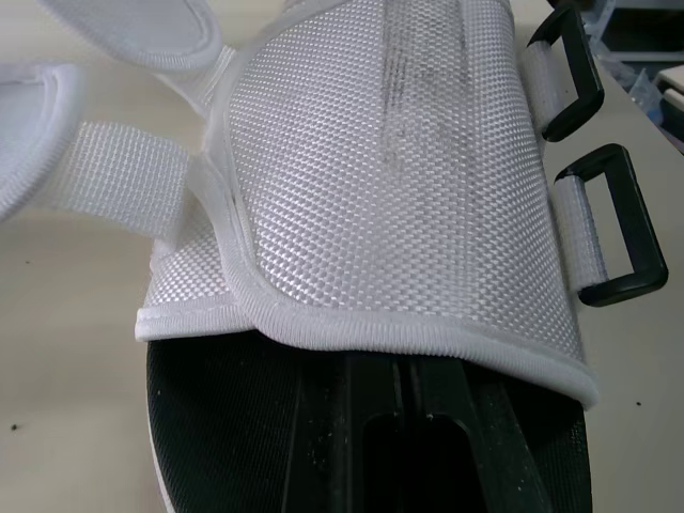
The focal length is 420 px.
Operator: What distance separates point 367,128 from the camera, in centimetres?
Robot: Approx. 9.4cm.
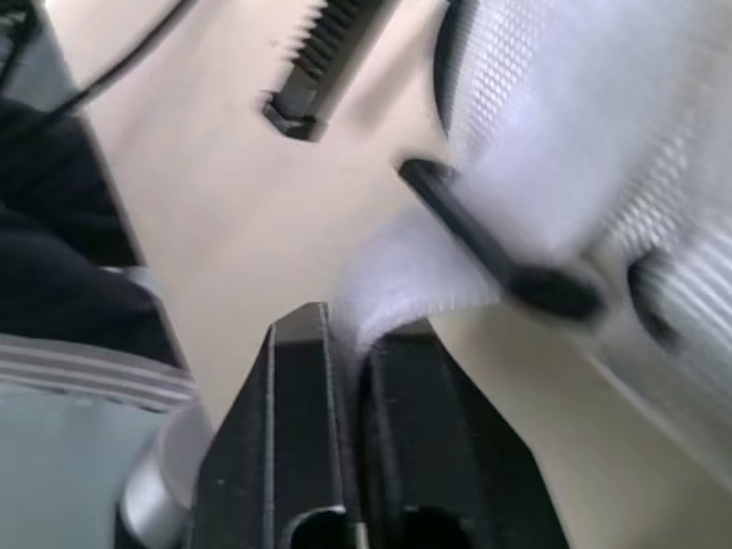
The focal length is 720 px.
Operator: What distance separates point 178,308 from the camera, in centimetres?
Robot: Approx. 21.9cm.
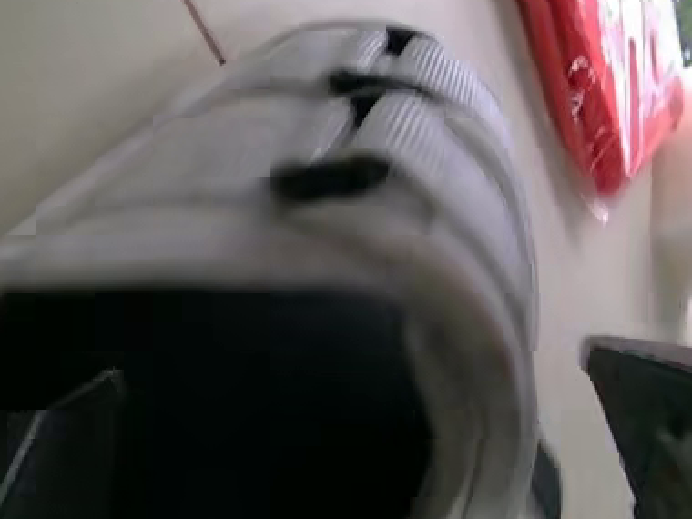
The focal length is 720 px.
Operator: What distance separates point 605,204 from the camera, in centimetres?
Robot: Approx. 44.2cm.
